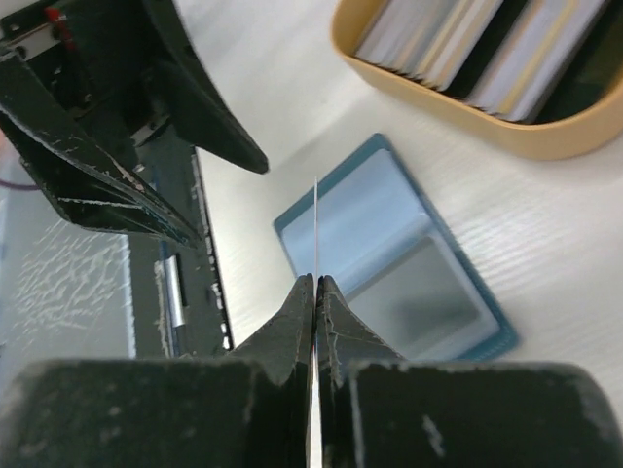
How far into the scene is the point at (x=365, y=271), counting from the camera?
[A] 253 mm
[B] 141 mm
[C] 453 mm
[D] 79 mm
A
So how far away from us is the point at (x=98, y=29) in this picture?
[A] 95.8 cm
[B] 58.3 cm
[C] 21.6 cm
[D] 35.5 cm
C
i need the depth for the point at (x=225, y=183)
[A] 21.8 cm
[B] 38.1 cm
B
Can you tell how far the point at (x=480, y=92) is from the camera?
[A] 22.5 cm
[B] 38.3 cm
A
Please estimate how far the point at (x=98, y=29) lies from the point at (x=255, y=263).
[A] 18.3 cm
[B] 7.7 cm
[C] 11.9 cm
A
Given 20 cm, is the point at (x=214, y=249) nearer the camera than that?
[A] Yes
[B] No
B
